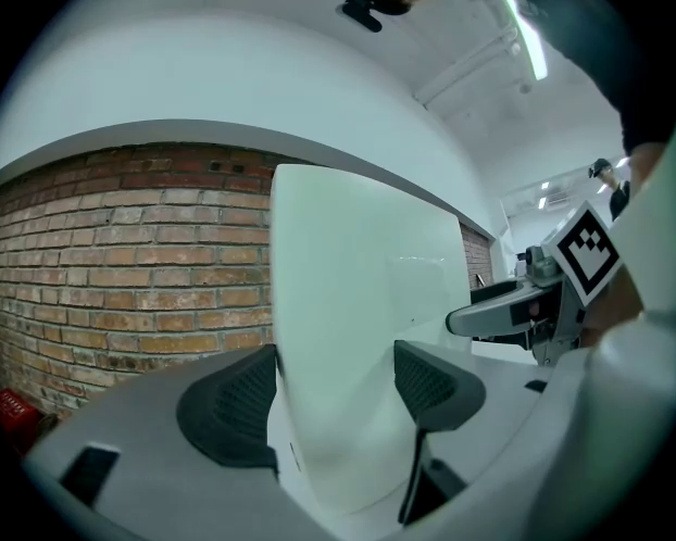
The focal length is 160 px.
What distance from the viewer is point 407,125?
826 mm

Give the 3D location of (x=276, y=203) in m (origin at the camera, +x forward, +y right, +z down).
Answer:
(0.085, -0.035, -0.038)

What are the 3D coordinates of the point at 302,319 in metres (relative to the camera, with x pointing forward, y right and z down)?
(0.082, -0.018, 0.026)

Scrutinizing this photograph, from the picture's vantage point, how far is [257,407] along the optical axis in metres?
0.059

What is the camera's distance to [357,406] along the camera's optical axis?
0.279 feet

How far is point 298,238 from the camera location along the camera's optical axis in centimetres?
8.8

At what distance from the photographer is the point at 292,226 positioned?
0.087m

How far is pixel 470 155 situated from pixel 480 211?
1601 millimetres

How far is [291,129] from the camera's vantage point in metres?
0.394

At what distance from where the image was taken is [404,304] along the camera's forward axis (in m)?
0.109

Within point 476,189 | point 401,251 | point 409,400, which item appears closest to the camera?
point 409,400

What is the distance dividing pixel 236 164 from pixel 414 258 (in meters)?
0.608

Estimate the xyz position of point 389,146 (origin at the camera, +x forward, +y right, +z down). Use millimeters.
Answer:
(647, 246, -592)

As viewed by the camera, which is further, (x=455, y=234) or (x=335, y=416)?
(x=455, y=234)

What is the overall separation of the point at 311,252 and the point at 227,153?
2.023 ft

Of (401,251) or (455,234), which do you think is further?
(455,234)

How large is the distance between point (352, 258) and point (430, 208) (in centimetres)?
10.3

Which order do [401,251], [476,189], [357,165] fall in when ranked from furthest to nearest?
[476,189], [357,165], [401,251]

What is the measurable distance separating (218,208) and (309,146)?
1.122 ft

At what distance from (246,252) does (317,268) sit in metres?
0.432

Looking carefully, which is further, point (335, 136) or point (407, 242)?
point (335, 136)

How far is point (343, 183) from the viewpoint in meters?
0.103

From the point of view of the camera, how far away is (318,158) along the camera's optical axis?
51.2cm
